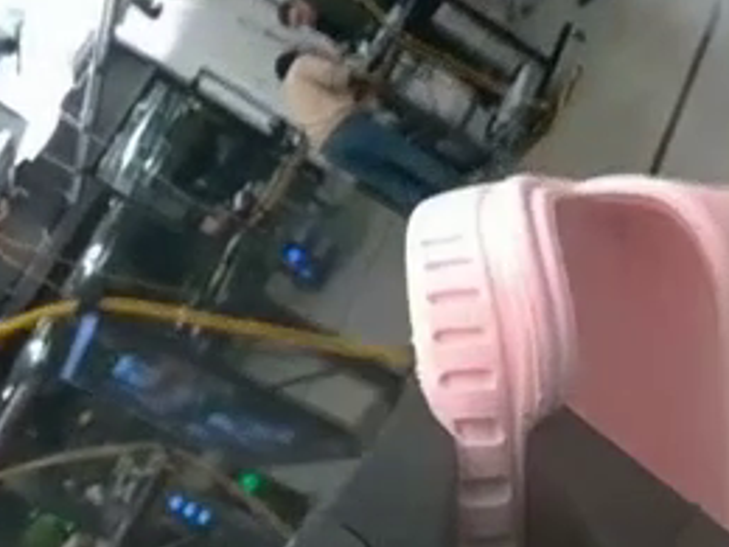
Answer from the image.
the spot at pixel <200, 7> or the spot at pixel <211, 520> in front: spot at pixel <211, 520>
viewer distance to the spot at pixel <536, 60> (cm): 515
measured depth of the spot at pixel <621, 523> (cm): 7
